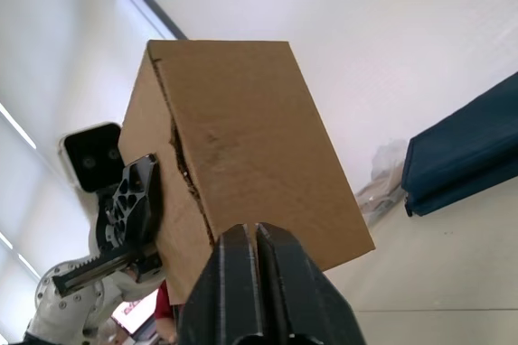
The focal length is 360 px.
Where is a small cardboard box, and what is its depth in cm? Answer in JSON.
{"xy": [223, 110], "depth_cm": 13.1}
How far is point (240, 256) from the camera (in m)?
0.075
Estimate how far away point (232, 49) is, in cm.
13.9
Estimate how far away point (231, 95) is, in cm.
13.4
